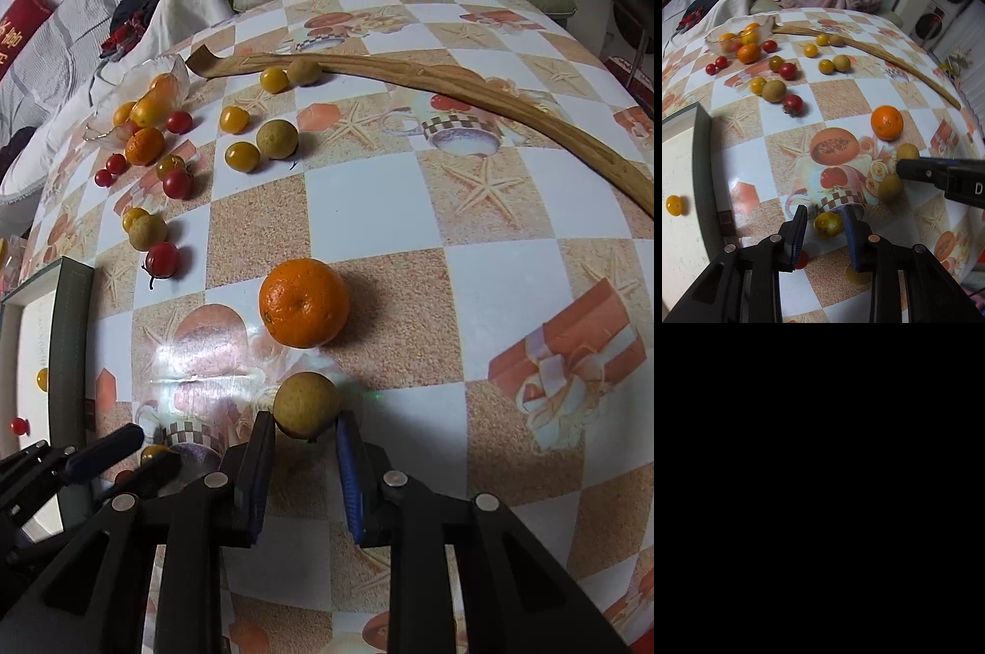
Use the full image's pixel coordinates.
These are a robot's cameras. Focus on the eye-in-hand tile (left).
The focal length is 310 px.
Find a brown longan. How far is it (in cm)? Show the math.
Location: (306, 406)
Edges: (290, 437), (322, 375)
Span in the image = sqrt((322 - 290)^2 + (437 - 375)^2) = 70 px
Real span: about 2.7 cm
Distance = focal length * real span / span in the image = 310 * 2.7 / 70 = 12.0 cm
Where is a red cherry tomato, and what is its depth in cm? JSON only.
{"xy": [163, 259], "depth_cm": 17.0}
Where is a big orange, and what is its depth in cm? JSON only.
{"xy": [305, 303], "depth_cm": 12.0}
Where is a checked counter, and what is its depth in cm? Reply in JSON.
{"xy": [412, 212], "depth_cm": 14.0}
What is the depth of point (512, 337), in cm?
11.8
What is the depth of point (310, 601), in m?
0.129
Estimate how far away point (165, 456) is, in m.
0.139
